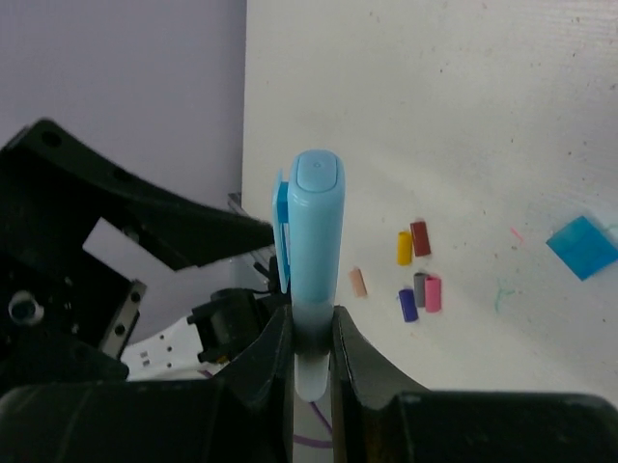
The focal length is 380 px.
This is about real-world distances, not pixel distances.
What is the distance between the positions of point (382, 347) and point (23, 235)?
344 mm

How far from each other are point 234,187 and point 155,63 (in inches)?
9.91

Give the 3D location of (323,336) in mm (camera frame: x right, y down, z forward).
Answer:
(2, 33, 126)

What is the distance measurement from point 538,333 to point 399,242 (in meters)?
0.133

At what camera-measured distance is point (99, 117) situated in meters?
0.555

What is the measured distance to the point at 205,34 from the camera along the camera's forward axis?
576mm

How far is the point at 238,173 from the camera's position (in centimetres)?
72.3

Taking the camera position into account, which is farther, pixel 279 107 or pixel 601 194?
pixel 279 107

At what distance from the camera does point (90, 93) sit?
0.533 metres

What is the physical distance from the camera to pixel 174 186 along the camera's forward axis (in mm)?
668

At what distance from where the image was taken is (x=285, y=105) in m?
0.505

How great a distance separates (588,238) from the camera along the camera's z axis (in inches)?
8.58

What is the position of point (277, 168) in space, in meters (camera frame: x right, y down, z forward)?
(-0.057, -0.102, 0.556)

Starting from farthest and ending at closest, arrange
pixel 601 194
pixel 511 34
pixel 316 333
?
pixel 511 34 > pixel 601 194 > pixel 316 333

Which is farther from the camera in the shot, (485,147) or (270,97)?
(270,97)

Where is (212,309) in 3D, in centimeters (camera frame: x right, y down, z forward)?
(-12.4, 8.5, 45.2)

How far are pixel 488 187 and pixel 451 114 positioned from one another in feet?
0.210

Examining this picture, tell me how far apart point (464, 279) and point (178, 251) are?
0.730 ft

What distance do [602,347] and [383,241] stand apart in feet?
0.651

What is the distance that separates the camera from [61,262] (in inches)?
6.99

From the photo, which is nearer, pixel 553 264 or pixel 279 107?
pixel 553 264

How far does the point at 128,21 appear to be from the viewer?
20.37 inches

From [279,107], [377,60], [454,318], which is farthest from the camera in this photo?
[279,107]
